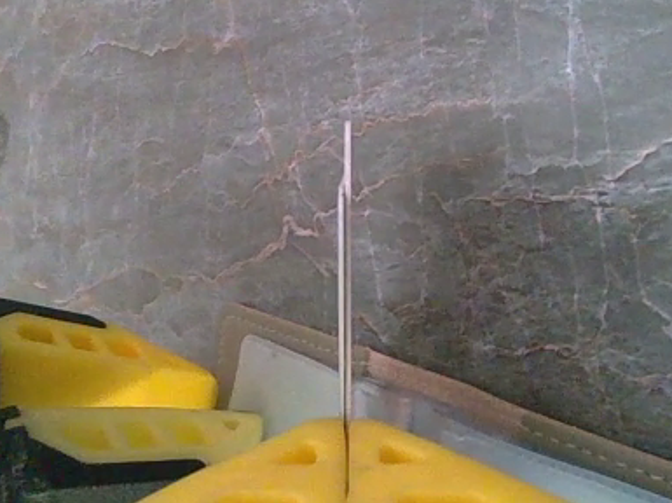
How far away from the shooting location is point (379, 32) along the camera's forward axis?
0.164 meters

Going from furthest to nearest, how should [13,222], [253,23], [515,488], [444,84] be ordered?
[13,222] > [253,23] > [444,84] > [515,488]

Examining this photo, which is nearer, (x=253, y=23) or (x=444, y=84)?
(x=444, y=84)

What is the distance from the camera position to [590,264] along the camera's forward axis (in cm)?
12.6

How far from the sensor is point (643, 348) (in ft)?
0.393

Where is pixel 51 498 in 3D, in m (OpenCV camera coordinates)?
(-0.048, 0.042, 0.120)

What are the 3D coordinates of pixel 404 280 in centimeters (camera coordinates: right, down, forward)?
(1.6, 0.6, 15.8)

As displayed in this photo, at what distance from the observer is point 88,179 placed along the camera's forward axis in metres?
0.273

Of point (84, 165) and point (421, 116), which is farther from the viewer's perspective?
point (84, 165)

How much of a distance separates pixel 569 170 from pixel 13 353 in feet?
0.428

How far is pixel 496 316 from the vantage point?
141 mm

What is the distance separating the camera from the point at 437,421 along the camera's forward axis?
0.151 m

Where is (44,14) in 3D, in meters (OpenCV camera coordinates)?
(-0.136, -0.110, 0.311)

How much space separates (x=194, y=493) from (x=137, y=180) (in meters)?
0.189

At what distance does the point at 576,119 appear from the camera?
128 mm

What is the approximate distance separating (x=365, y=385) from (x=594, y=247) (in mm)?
65

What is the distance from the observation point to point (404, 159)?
0.158 meters

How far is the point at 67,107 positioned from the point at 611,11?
236mm

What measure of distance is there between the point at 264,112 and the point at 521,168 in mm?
86

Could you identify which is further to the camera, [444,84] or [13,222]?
[13,222]

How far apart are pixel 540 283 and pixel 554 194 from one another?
0.018 m

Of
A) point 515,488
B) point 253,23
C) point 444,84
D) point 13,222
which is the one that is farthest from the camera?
point 13,222

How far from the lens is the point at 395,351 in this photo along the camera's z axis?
160mm
